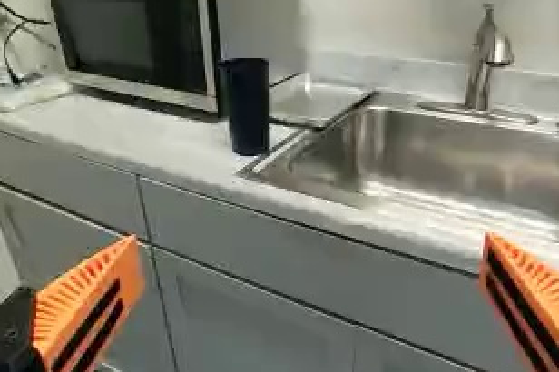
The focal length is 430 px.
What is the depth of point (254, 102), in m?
0.708
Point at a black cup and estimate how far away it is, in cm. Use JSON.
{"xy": [244, 75], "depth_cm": 69.7}
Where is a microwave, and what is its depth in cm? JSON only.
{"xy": [147, 31], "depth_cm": 86.6}
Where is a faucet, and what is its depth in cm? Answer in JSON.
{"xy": [490, 48], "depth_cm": 72.1}
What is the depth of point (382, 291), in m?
0.602
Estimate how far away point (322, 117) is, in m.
0.896
